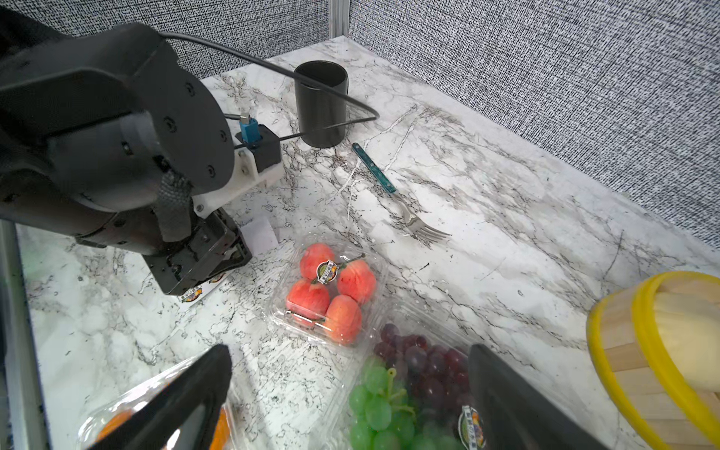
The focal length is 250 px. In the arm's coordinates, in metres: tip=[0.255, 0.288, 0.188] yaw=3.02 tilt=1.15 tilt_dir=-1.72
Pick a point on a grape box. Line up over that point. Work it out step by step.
Grape box: pixel (409, 390)
Where the gripper would land: (339, 407)
Error right in the picture ~ 0.051 m
Error up in the picture ~ 0.006 m
Picture right, in the arm's axes = (cos(yaw), sin(yaw)) = (cos(3.02), sin(3.02)) = (-0.993, 0.121)
Picture up, in the arm's axes = (-sin(yaw), cos(yaw)) = (-0.121, -0.993)
Move = error right * picture right + error up * picture up = 0.051 * (-0.993, 0.121) + 0.006 * (-0.121, -0.993) = (-0.051, 0.000) m
New position = tip + move = (0.255, 0.288) + (-0.051, 0.000) = (0.204, 0.288) m
Length of the move = sqrt((-0.051)**2 + 0.000**2) = 0.051 m
Lined up already (within 0.02 m)? 0.051 >= 0.02, so no
